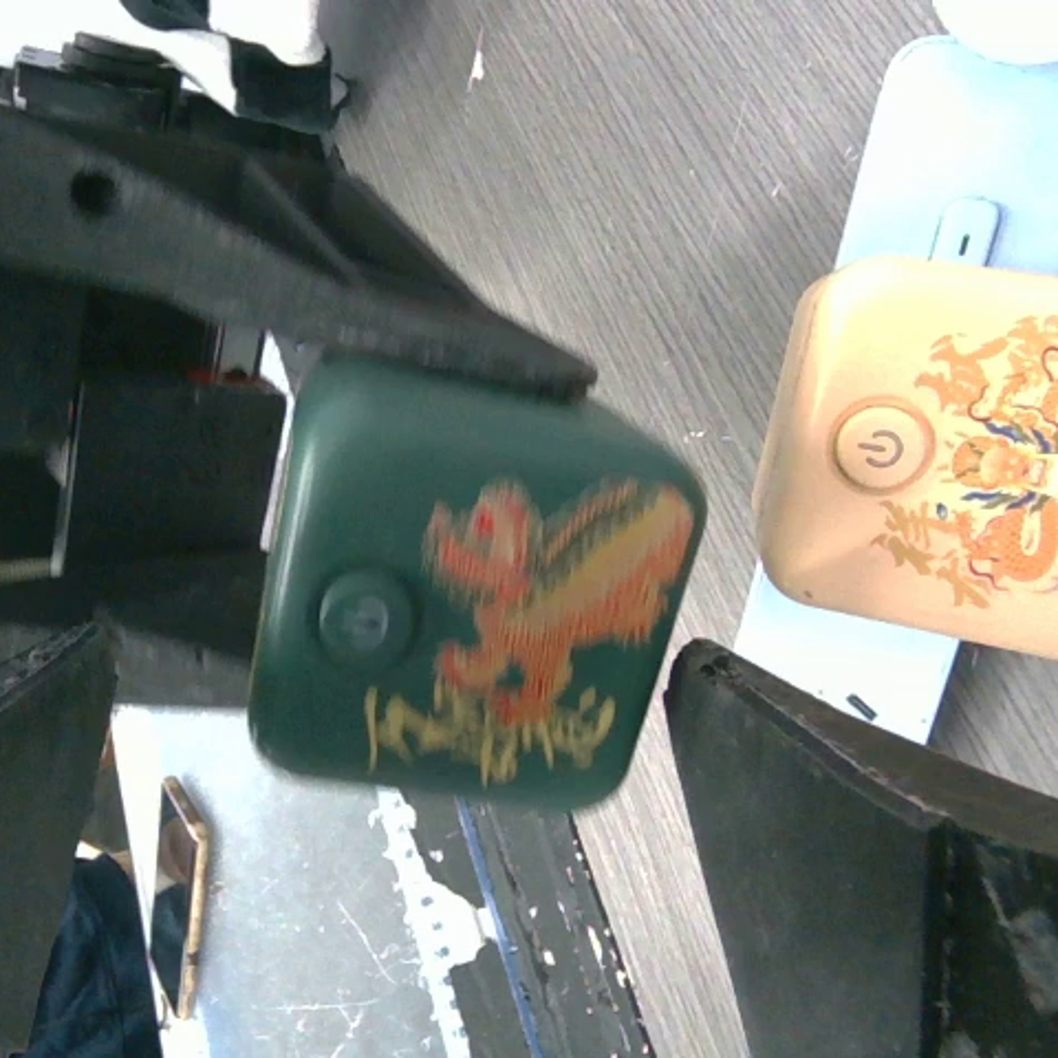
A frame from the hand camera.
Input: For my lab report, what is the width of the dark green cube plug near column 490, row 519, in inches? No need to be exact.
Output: 2
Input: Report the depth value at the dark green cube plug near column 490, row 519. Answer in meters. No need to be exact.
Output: 0.12
